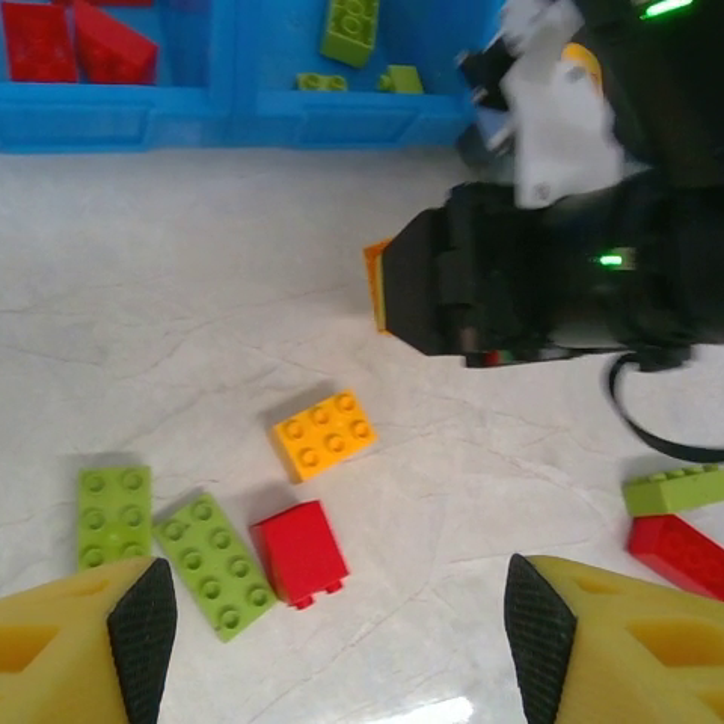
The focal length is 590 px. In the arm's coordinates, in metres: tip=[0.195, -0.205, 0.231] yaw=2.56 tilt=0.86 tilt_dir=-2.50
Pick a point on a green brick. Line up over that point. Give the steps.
Green brick: at (681, 487)
Going straight down, the gripper lands at: (173, 579)
Gap right in the image ≈ 0.293 m
Gap up in the image ≈ 0.050 m
Image right, in the arm's axes = (cos(yaw), sin(yaw)) = (cos(2.56), sin(2.56)) = (-0.836, 0.549)
Image up, in the arm's axes = (-sin(yaw), cos(yaw)) = (-0.549, -0.836)
Move = gap right × image right + gap up × image up = 0.293 × (-0.836, 0.549) + 0.050 × (-0.549, -0.836) = (-0.272, 0.119) m
New position = tip + move = (0.195, -0.205) + (-0.272, 0.119) = (-0.077, -0.086) m
Distance to move = √((-0.272)² + 0.119²) = 0.297 m
Lined up before moving (within 0.02 m)? 0.297 ≥ 0.02, so no
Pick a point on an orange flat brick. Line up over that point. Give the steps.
Orange flat brick: at (325, 435)
Going straight down, the gripper lands at: (173, 579)
Gap right in the image ≈ 0.067 m
Gap up in the image ≈ 0.071 m
Image right, in the arm's axes = (cos(yaw), sin(yaw)) = (cos(2.56), sin(2.56)) = (-0.836, 0.549)
Image up, in the arm's axes = (-sin(yaw), cos(yaw)) = (-0.549, -0.836)
Move = gap right × image right + gap up × image up = 0.067 × (-0.836, 0.549) + 0.071 × (-0.549, -0.836) = (-0.095, -0.023) m
New position = tip + move = (0.195, -0.205) + (-0.095, -0.023) = (0.100, -0.228) m
Distance to move = √((-0.095)² + (-0.023)²) = 0.098 m
Lined up before moving (within 0.02 m)? 0.098 ≥ 0.02, so no
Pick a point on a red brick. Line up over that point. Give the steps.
Red brick: at (681, 554)
Going straight down, the gripper lands at: (173, 579)
Gap right in the image ≈ 0.297 m
Gap up in the image ≈ 0.011 m
Image right, in the arm's axes = (cos(yaw), sin(yaw)) = (cos(2.56), sin(2.56)) = (-0.836, 0.549)
Image up, in the arm's axes = (-sin(yaw), cos(yaw)) = (-0.549, -0.836)
Move = gap right × image right + gap up × image up = 0.297 × (-0.836, 0.549) + 0.011 × (-0.549, -0.836) = (-0.254, 0.154) m
New position = tip + move = (0.195, -0.205) + (-0.254, 0.154) = (-0.059, -0.051) m
Distance to move = √((-0.254)² + 0.154²) = 0.297 m
Lined up before moving (within 0.02 m)? 0.297 ≥ 0.02, so no
